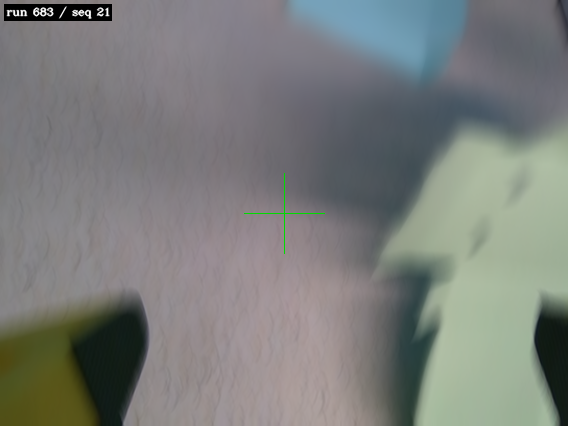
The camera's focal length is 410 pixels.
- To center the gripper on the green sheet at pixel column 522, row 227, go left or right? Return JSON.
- {"estimate": "right"}
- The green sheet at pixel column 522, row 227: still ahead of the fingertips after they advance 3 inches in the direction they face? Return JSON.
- {"estimate": true}
